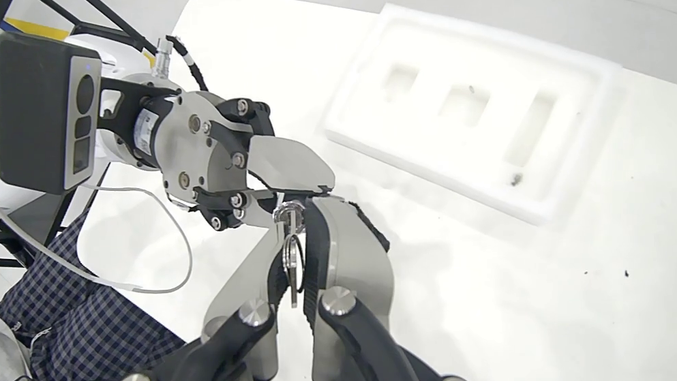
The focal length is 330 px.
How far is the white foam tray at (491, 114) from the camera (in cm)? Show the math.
Real size ≈ 31.8 cm
Edges: (358, 54), (589, 150)
Apparent size = √((589 - 358)² + (150 - 54)²) = 250 px
Depth = focal length × real size / apparent size = 330 × 31.8 / 250 = 42.0 cm
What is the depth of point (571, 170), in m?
0.354
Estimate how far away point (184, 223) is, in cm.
56.1
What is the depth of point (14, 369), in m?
0.620
